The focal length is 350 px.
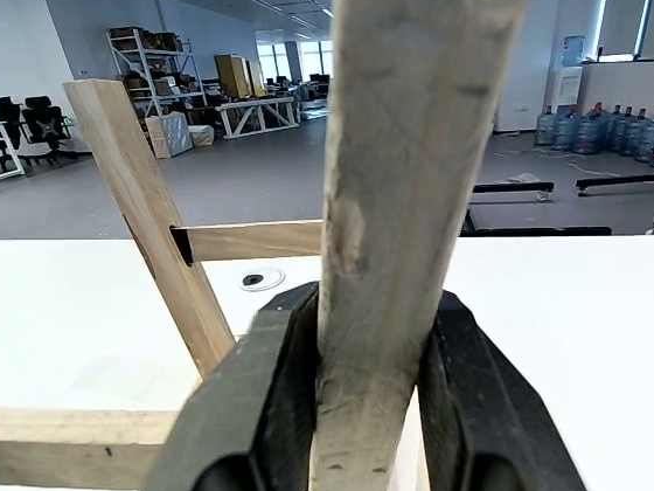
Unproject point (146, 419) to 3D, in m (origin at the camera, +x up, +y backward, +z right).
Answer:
(-0.061, -0.126, -0.063)

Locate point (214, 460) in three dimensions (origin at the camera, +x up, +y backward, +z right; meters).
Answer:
(-0.031, -0.050, -0.016)

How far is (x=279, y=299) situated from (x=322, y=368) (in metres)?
0.019

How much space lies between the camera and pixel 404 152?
0.172 feet

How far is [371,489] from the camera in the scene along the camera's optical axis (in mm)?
91

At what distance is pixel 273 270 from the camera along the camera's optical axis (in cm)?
45.2

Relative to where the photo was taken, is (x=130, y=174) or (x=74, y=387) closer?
(x=130, y=174)

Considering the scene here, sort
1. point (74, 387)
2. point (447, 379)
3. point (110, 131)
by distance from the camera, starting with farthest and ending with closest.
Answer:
point (74, 387) → point (110, 131) → point (447, 379)

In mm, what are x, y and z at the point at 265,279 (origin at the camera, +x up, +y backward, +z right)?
(-42, -434, -74)

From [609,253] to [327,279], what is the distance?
479 mm

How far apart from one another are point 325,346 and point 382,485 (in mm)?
53

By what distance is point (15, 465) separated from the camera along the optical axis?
12.1 cm

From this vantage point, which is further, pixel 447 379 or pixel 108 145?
pixel 108 145

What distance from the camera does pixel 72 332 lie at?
0.381 metres

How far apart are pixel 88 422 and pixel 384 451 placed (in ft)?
0.346

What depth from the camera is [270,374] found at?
6.0 cm

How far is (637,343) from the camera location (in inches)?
10.69

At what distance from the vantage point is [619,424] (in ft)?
0.700

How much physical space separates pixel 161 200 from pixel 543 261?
40.2 cm

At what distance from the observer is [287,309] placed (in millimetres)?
75

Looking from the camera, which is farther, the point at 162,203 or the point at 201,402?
the point at 162,203

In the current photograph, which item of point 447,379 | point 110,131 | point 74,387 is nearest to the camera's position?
point 447,379

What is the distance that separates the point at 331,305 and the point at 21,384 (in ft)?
1.267
